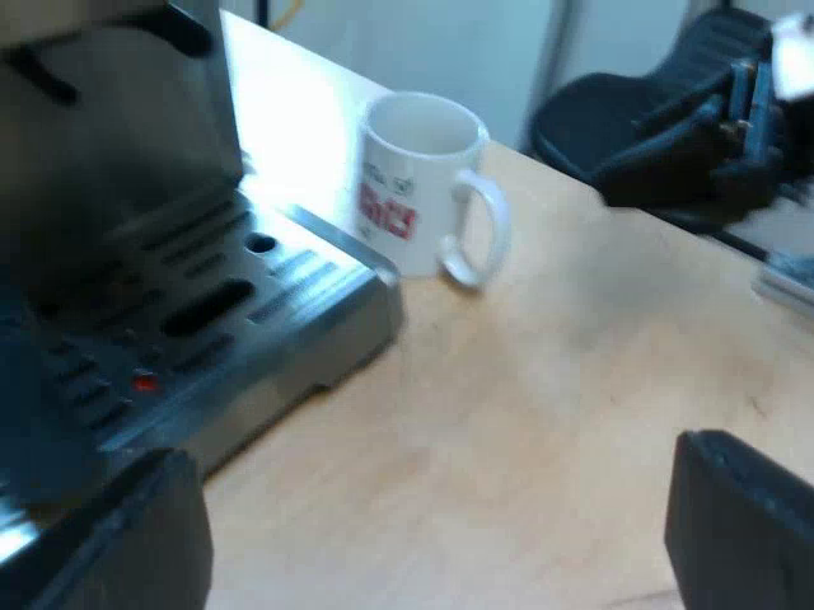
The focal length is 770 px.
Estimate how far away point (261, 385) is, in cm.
37.1
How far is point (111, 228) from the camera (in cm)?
41.4
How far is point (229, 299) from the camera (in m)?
0.40
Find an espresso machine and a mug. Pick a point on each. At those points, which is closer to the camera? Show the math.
Espresso machine: at (165, 295), depth ~ 39.3 cm
Mug: at (422, 140), depth ~ 53.3 cm
Compare the depths: 39.3 < 53.3
Answer: espresso machine
